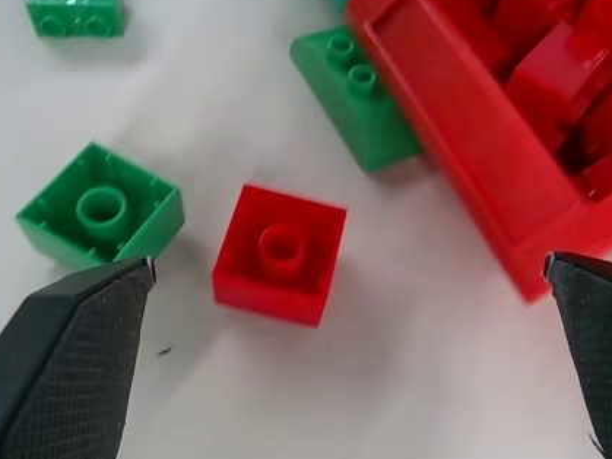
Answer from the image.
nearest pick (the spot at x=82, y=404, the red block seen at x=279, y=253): The spot at x=82, y=404.
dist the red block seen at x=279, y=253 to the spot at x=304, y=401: 43mm.
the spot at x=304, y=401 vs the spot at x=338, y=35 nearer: The spot at x=304, y=401.
